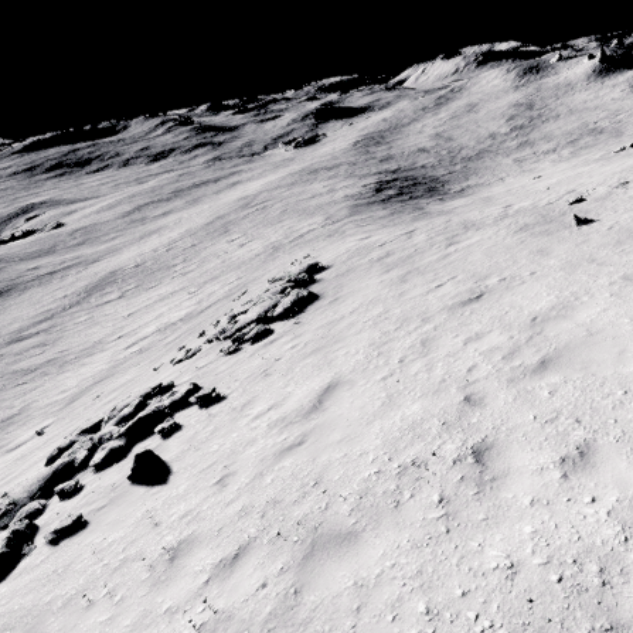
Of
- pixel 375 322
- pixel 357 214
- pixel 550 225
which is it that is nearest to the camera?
pixel 375 322

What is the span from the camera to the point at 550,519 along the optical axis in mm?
4180

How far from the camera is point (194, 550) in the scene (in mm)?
6134

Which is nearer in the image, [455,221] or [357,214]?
[455,221]

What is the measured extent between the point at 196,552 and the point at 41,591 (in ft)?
9.03

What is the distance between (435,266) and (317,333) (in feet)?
16.5

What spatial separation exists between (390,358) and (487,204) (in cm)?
2174

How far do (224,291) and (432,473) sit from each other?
24.6 m

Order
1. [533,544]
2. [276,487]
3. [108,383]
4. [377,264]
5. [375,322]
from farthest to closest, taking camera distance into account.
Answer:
[108,383] > [377,264] > [375,322] > [276,487] > [533,544]

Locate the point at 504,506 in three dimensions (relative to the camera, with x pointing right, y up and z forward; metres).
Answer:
(1.95, -1.95, 4.54)

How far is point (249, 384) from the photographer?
1146cm

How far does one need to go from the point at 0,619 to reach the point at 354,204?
36.9 meters

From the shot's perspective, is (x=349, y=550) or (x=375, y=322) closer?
(x=349, y=550)

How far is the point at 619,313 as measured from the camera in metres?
7.42

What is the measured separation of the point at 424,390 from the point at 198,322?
18921 millimetres

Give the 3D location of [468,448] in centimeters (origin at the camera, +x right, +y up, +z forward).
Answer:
(194, -168, 565)

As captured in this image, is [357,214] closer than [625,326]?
No

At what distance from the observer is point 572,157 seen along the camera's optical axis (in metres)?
42.9

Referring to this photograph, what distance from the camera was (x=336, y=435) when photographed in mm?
7254

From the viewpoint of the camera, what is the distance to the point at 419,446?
19.9 ft

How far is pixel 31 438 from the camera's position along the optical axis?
63.7ft

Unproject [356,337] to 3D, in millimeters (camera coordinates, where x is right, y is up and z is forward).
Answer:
(1018, -533, 11238)

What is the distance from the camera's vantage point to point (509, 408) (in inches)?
240
